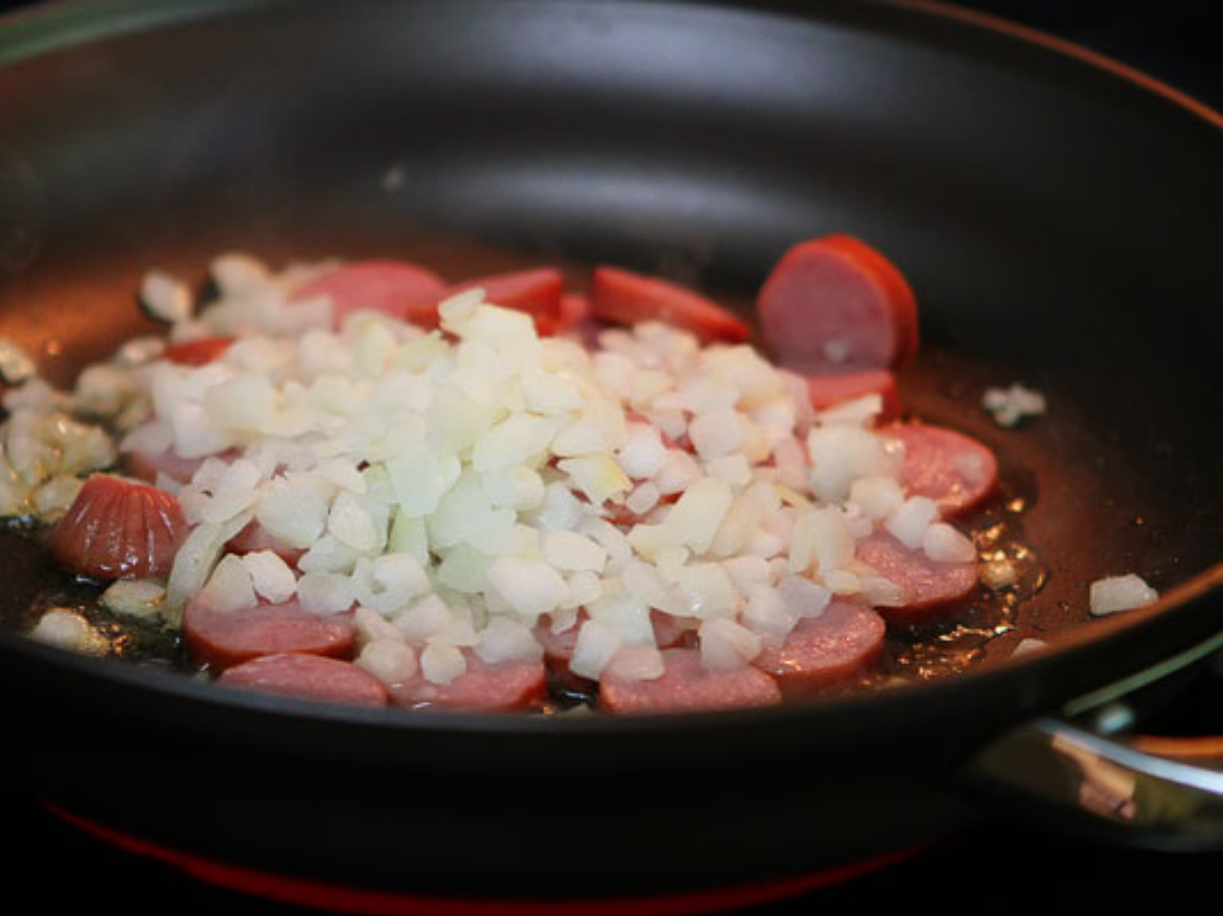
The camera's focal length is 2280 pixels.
- What is the distance between the camera and the pink sausage slice at x=689, y=687? In centimeters, please. Roughly is fine.
- 31 centimeters
- What's the distance to the pile of chopped onion at x=469, y=476 from the camera position? In centimeters, please. Roughly is fine.
- 33 centimeters
